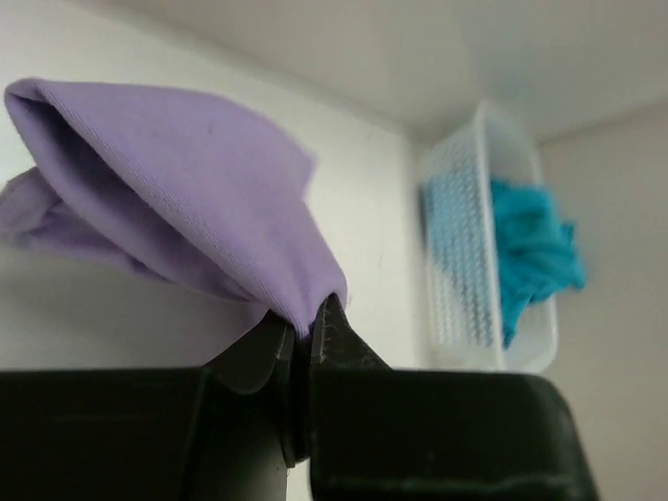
distance from camera to the point at x=108, y=156: 103 mm
greater camera distance (the point at x=68, y=290, the point at x=586, y=164): the point at x=586, y=164
the point at x=224, y=416–the point at x=568, y=325 distance: 743 mm
closer one (the point at x=224, y=416, the point at x=568, y=325): the point at x=224, y=416
estimated 3D distance, the point at x=586, y=164 to the point at x=68, y=290: 726 mm
straight-line distance the point at x=521, y=198 to the point at x=353, y=285: 364 mm
the point at x=521, y=198 distance from lens: 651 mm
